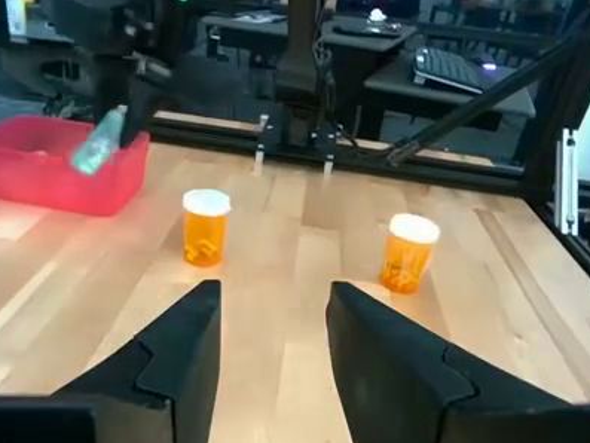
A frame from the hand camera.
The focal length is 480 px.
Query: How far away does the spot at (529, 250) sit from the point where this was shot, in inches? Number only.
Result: 24.8
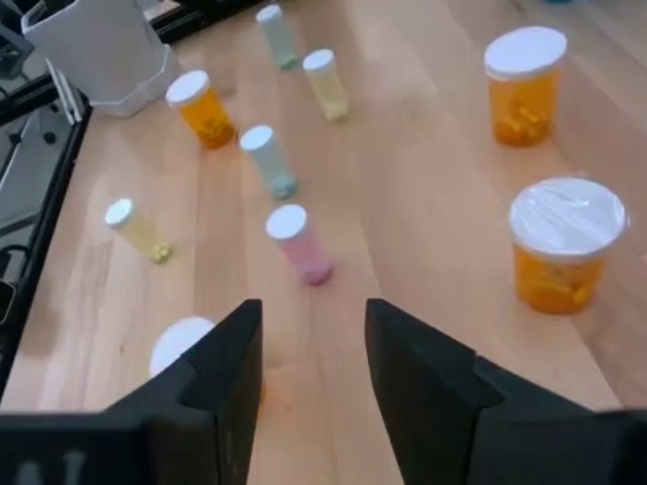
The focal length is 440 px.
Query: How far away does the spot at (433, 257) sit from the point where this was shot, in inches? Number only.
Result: 11.6
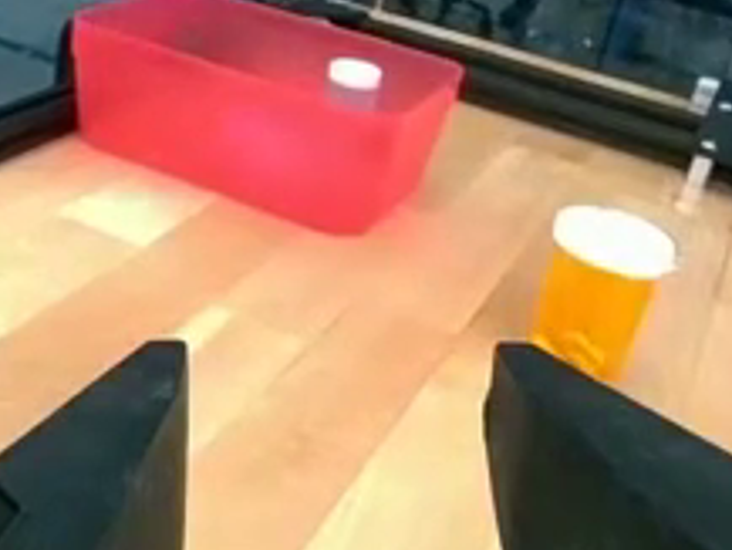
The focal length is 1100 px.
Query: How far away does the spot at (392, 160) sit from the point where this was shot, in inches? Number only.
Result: 21.1
